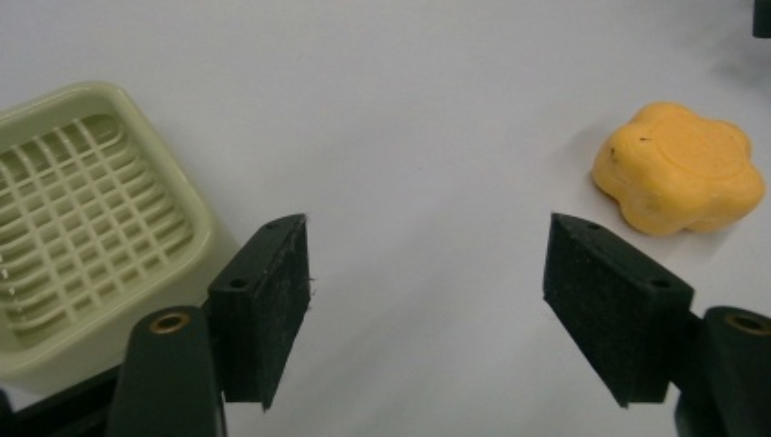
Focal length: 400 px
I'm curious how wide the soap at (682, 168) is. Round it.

6 centimetres

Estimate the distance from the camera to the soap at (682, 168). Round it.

16 centimetres

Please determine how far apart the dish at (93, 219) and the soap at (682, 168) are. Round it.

25 centimetres

